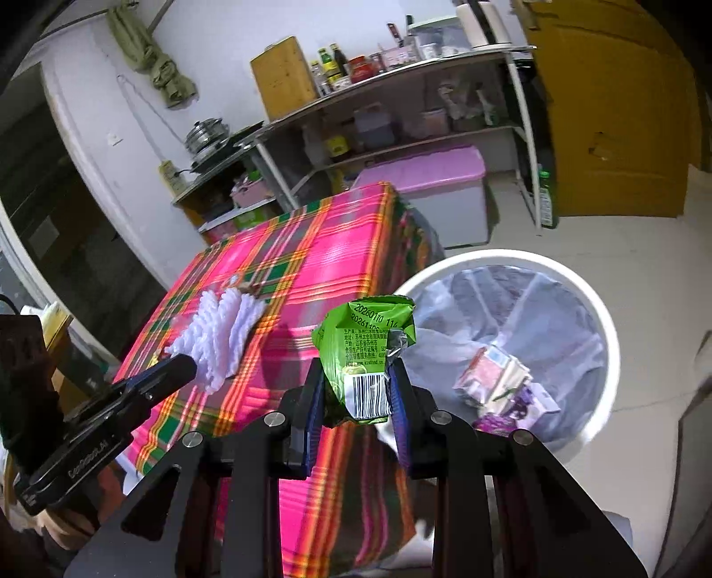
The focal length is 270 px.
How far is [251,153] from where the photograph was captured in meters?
0.972

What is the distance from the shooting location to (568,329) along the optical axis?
0.743ft

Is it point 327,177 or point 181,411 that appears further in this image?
point 327,177

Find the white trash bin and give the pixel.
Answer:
(596, 320)

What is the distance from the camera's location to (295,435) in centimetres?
7.2

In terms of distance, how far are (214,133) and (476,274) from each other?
5.525 feet

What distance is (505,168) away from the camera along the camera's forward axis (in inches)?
44.75

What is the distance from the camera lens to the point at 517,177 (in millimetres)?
1097

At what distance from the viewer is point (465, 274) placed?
298mm

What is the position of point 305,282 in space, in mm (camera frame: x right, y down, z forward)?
(-62, -21, 343)

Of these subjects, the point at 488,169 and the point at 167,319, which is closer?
the point at 167,319

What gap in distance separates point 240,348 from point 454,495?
0.931 feet

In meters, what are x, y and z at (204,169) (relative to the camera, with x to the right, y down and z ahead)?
(-0.760, -0.659, 1.124)

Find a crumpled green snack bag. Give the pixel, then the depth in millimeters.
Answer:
(365, 347), 115 millimeters

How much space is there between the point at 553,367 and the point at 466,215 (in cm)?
77.8

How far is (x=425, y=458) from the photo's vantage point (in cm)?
6.5

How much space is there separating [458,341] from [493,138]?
1202mm

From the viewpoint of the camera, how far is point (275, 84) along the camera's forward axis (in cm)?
104.4
